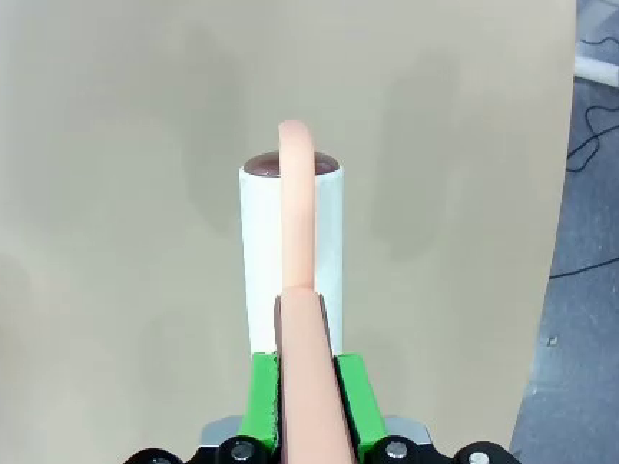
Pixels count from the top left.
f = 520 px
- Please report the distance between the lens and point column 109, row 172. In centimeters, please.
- ~41.6 centimeters
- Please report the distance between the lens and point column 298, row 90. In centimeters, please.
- ~39.5 centimeters
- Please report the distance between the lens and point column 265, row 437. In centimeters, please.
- ~10.9 centimeters
